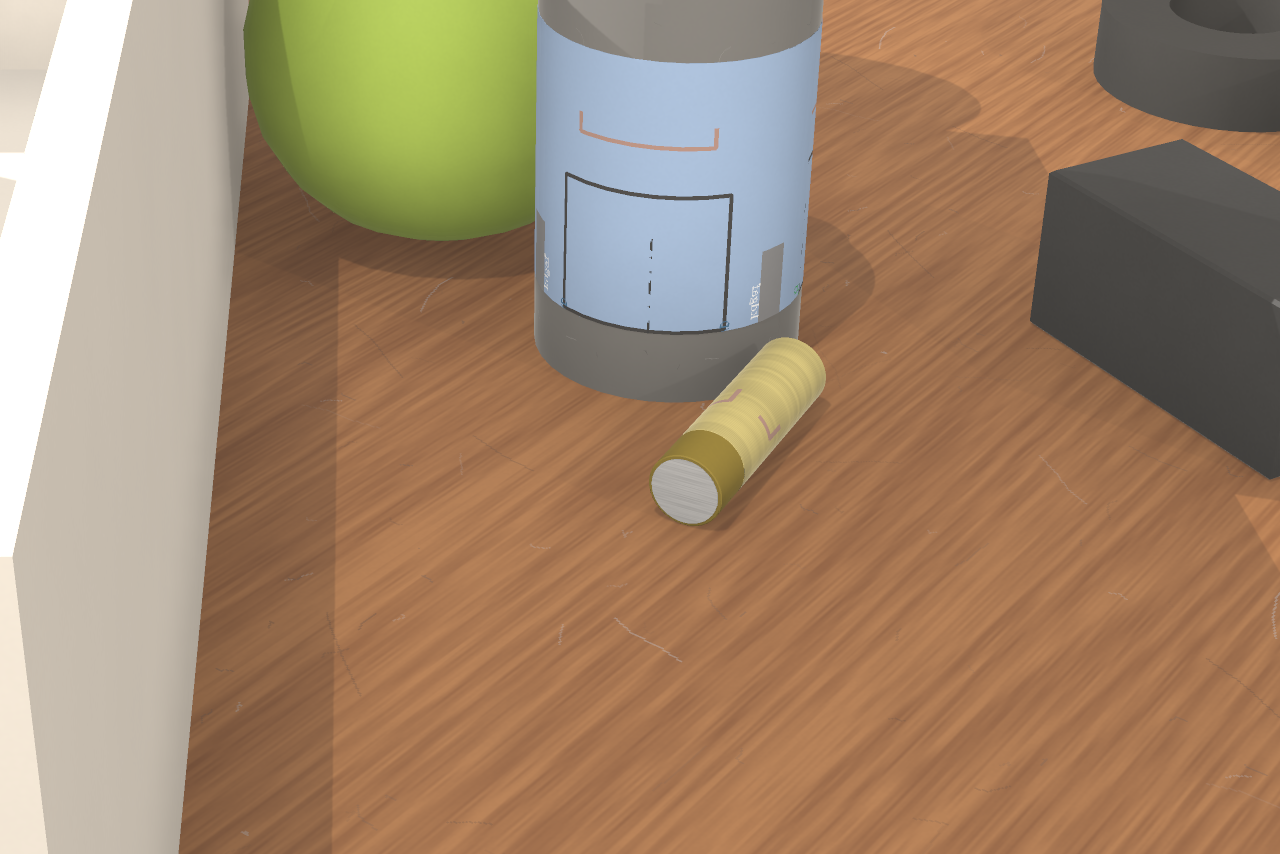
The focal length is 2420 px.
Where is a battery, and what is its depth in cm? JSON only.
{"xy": [737, 432], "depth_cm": 43.4}
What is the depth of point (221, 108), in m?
0.487
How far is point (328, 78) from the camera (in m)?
0.482
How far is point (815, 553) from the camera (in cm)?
42.5
